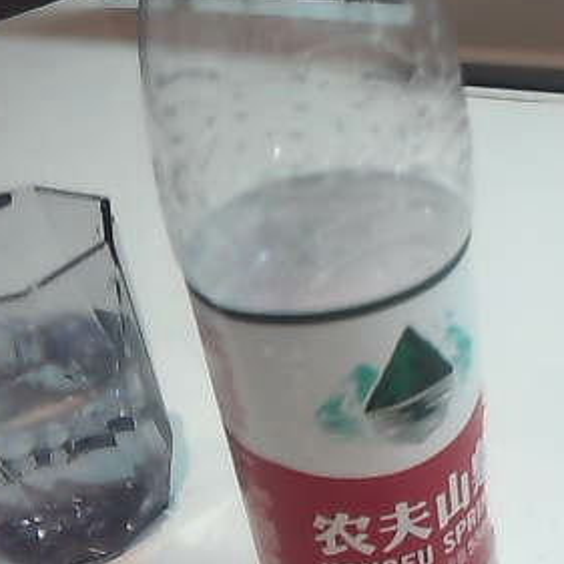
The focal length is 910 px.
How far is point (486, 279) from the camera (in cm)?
42.3
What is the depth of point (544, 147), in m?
0.548
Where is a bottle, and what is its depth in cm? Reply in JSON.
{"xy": [298, 49], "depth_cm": 15.5}
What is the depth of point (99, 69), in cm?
79.4
